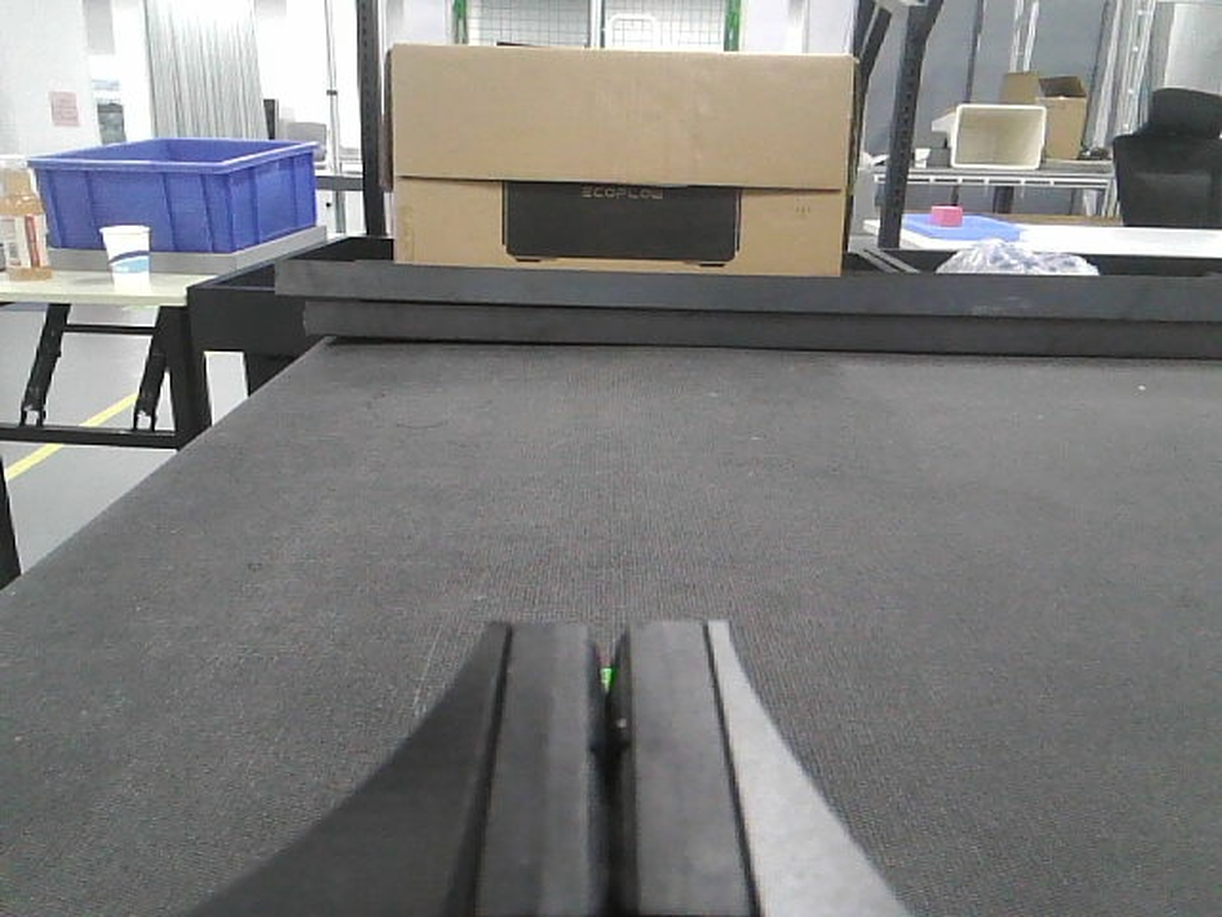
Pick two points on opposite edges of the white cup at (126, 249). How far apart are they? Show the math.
Actual size ≈ 9.1 cm
Endpoints: (126, 226), (126, 285)
Apparent size = 285 - 226 = 59 px
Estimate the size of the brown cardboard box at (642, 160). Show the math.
Actual size ≈ 46.1 cm
Endpoints: (394, 154), (846, 166)
Apparent size = √((846 - 394)² + (166 - 154)²) = 452 px
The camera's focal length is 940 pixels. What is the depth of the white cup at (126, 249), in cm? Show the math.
Depth = focal length · actual size / apparent size = 940 · 9.1 / 59 = 145.0 cm
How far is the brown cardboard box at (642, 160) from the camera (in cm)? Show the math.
Depth = focal length · actual size / apparent size = 940 · 46.1 / 452 = 95.9 cm
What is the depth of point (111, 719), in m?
0.380
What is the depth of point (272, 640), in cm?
43.7
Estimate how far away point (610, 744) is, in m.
0.091
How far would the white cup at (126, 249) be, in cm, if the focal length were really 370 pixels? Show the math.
Depth = focal length · actual size / apparent size = 370 · 9.1 / 59 = 57.1 cm
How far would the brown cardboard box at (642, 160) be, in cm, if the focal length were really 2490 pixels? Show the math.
Depth = focal length · actual size / apparent size = 2490 · 46.1 / 452 = 254.0 cm
